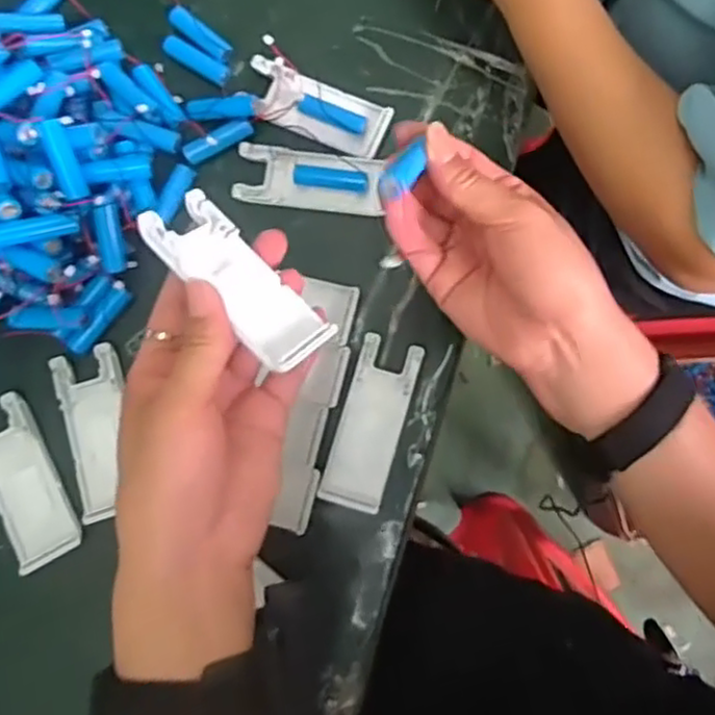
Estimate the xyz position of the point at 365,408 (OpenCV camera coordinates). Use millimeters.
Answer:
(7, 29, 461)

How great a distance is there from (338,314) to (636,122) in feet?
0.708

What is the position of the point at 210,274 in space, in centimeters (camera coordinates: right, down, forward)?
(-7.0, -4.3, 34.9)

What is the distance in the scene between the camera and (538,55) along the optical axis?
39.9 cm

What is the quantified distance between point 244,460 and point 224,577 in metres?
0.050

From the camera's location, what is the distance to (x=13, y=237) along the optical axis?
1.447ft

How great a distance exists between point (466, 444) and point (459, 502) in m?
0.130

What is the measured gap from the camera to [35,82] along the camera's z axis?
1.511 ft

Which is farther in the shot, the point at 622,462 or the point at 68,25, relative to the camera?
the point at 68,25

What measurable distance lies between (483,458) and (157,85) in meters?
0.863

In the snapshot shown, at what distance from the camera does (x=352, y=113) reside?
471 millimetres

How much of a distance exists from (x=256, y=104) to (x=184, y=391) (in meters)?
0.237

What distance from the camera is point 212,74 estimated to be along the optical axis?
1.589 ft

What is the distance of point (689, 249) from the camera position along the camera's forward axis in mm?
381

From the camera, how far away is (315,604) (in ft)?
1.545

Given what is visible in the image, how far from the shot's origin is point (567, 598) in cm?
67.2

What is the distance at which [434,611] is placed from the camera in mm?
701

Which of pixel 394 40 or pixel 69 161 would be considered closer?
pixel 69 161

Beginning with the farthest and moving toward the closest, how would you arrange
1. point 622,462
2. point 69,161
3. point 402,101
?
1. point 402,101
2. point 69,161
3. point 622,462

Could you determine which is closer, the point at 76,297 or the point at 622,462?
the point at 622,462

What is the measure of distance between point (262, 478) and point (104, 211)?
210mm

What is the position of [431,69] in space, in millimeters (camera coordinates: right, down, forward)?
(53, -206, 479)

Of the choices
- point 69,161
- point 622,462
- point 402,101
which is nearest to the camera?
point 622,462
